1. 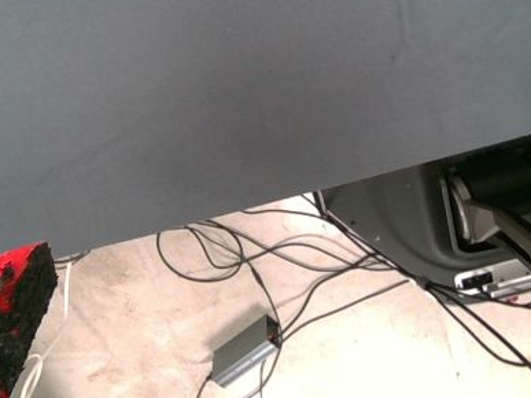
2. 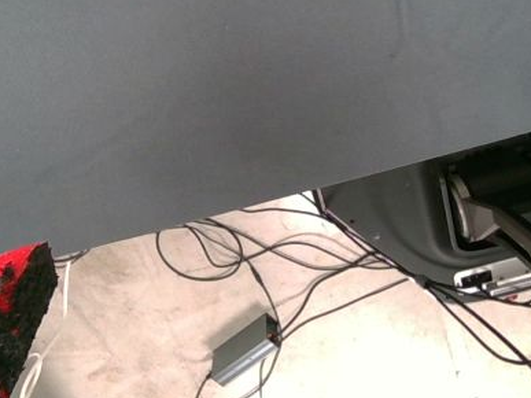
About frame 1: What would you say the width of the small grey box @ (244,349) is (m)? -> 0.10 m wide.
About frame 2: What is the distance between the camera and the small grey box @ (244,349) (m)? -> Depth: 1.62 m.
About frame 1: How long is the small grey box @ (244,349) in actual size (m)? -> It measures roughly 0.28 m.
